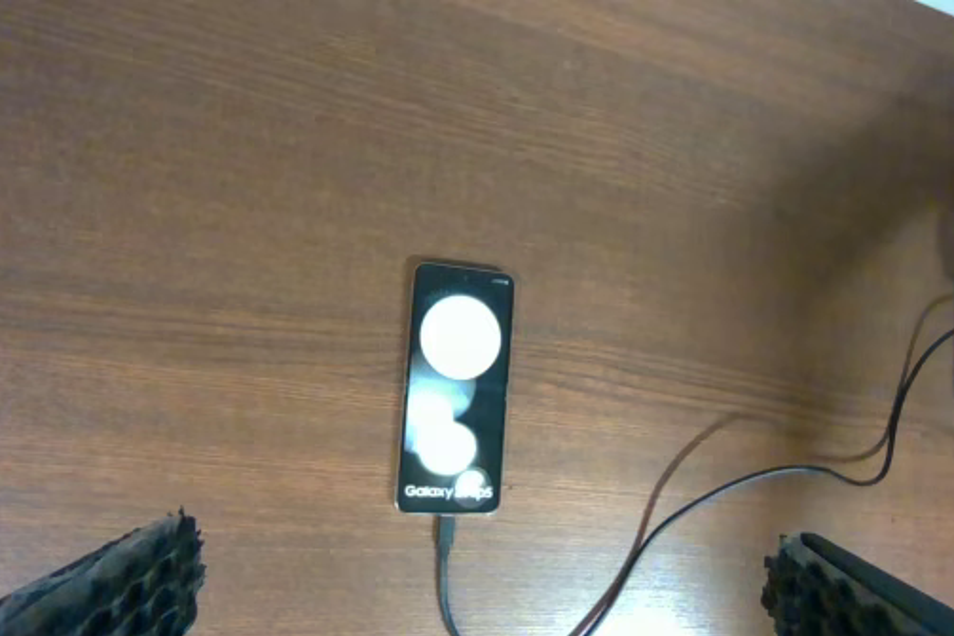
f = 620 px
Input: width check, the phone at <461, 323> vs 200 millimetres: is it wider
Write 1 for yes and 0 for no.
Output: 0
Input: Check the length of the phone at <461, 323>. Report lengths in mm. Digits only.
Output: 166
